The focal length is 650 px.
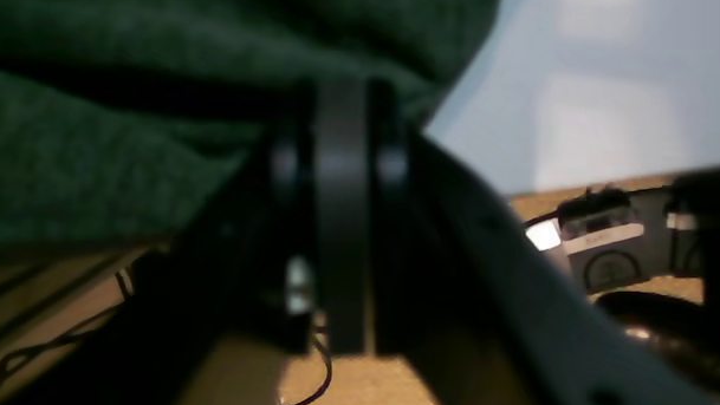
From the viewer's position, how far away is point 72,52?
0.14 metres

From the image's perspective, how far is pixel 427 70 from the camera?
0.13m

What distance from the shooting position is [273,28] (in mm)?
138

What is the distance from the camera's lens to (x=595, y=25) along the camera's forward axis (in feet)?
0.43

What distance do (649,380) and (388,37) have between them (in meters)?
0.09

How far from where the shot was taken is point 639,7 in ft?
0.43

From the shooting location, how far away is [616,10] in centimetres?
13.2

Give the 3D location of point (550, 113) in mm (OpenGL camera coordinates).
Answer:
(41, 19, -138)

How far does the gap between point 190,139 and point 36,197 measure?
0.04 m

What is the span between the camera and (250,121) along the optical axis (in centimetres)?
14.4

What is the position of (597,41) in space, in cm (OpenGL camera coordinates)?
(4.9, 3.4, -13.3)

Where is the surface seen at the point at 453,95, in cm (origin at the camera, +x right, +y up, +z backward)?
(2.0, 2.3, -13.9)

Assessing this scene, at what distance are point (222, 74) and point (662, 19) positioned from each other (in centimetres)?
9.2

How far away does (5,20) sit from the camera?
137mm

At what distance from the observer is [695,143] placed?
0.14 m
